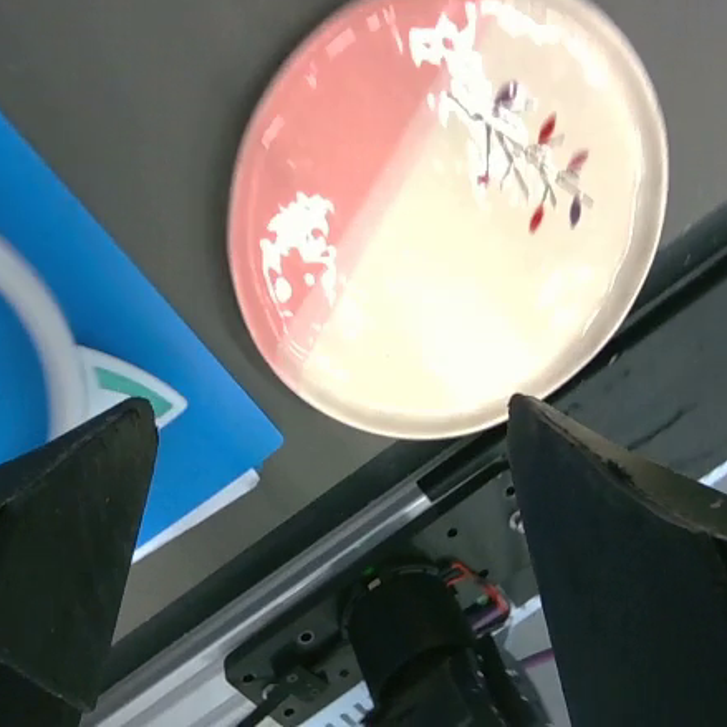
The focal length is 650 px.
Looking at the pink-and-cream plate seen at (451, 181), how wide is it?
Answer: Close to 8.2 inches.
